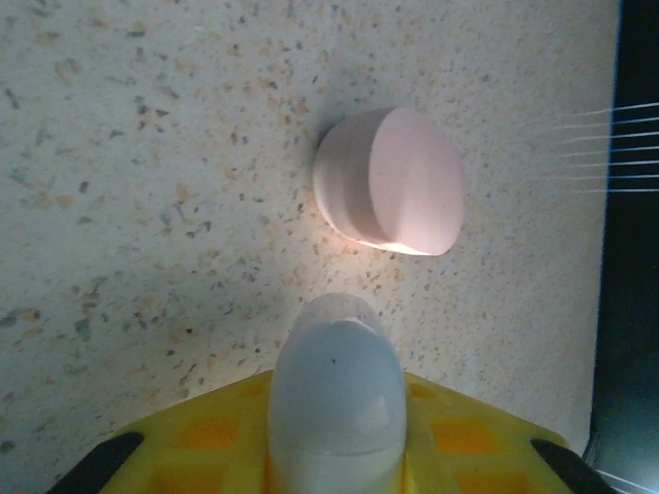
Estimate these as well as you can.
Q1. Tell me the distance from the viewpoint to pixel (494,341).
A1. 246 millimeters

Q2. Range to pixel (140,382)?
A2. 87 millimeters

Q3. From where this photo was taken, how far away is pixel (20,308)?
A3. 70 millimeters

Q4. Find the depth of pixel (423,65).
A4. 161 millimeters

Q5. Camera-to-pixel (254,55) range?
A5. 102 millimeters

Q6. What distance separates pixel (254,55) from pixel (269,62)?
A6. 5 millimeters

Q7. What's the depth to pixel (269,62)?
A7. 105 millimeters

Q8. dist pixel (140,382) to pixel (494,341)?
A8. 216 millimeters

